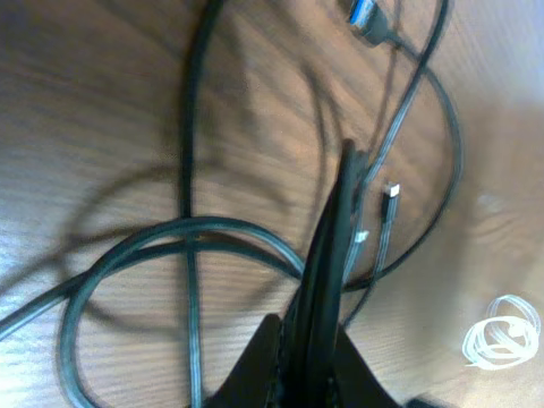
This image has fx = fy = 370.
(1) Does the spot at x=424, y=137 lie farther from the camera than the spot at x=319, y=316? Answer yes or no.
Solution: yes
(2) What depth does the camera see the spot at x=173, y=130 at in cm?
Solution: 12.5 cm
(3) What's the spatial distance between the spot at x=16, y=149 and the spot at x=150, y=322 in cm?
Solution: 8.0 cm
